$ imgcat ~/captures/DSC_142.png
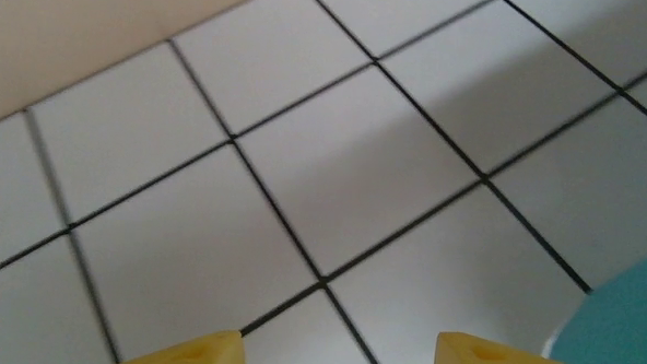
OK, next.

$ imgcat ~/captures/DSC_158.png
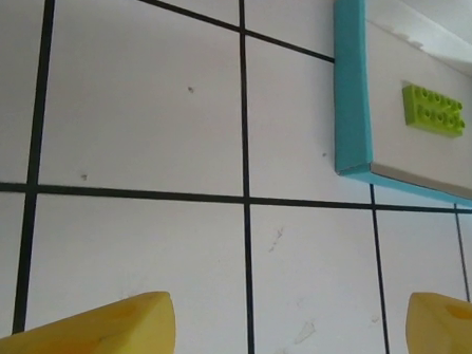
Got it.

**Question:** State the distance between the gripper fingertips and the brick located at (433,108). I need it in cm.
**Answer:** Around 28.0 centimetres to the brick located at (433,108).

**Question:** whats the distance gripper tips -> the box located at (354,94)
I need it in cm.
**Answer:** roughly 19.6 centimetres

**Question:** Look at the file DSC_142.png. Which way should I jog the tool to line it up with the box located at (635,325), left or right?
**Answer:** Right, no doubt.

